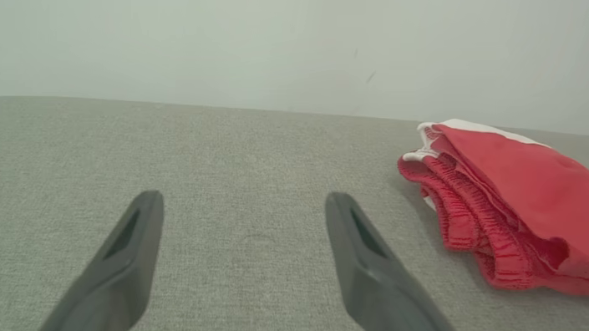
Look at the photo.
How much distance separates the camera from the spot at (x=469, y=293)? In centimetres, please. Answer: That's 25.7 cm.
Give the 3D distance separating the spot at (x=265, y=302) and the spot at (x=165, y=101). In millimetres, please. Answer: Just about 494 mm.
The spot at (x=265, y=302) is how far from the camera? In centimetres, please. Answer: Around 22.2 cm.
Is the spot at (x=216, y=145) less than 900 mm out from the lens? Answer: yes
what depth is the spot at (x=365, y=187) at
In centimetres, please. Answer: Depth: 33.9 cm.
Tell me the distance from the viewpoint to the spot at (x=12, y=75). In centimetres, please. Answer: That's 57.2 cm.
